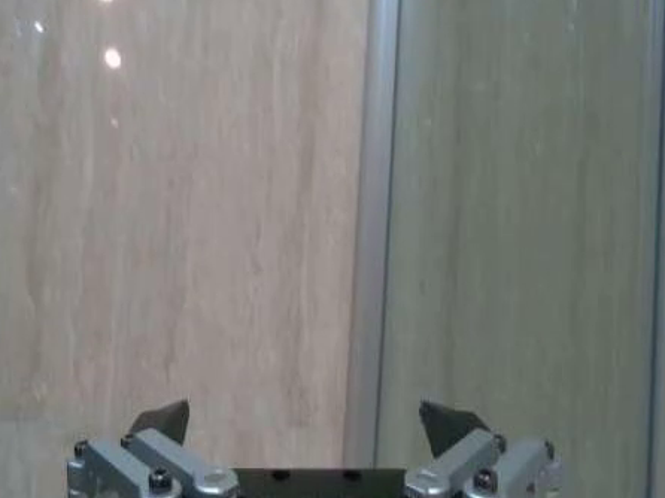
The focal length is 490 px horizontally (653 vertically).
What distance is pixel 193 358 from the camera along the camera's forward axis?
1.931 feet

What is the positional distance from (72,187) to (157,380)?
0.659 feet

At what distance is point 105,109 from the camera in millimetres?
555

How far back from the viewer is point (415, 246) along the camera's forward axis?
60.7 centimetres

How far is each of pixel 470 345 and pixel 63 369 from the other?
0.453 metres

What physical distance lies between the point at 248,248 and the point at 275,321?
80 mm

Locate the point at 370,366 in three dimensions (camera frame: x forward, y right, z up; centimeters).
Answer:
(63.8, 4.7, -11.4)

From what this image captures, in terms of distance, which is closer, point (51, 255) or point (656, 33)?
point (656, 33)

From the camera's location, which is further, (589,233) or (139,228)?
(139,228)

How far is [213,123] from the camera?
0.606 meters

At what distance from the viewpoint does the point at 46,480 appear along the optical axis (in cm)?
52.1

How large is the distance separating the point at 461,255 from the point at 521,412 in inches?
5.46

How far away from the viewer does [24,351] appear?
0.515 meters

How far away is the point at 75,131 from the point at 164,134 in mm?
104

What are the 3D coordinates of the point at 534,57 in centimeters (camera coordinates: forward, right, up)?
(46.3, 18.2, 13.1)

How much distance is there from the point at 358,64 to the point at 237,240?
0.831 feet

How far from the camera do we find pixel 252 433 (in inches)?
24.21

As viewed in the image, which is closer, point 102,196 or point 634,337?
point 634,337

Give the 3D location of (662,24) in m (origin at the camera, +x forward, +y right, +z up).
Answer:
(0.356, 0.224, 0.115)

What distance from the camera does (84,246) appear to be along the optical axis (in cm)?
54.2

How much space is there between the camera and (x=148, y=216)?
572 mm
